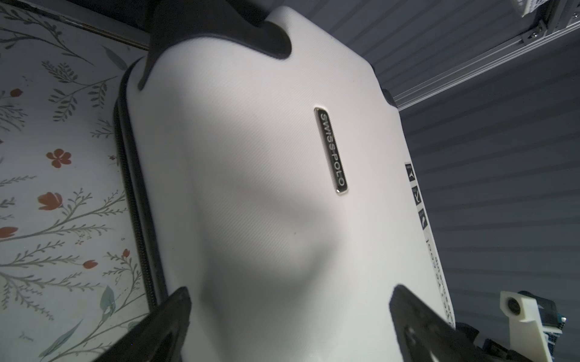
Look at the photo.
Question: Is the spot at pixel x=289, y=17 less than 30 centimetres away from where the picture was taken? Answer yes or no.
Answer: Yes

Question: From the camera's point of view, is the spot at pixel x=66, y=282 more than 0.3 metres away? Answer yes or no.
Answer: No

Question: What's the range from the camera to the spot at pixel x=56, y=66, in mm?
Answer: 210 millimetres

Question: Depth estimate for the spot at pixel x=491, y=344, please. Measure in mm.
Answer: 314 millimetres

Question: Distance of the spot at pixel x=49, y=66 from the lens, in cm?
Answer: 20.7 centimetres

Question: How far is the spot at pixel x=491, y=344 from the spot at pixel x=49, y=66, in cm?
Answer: 66.5 centimetres

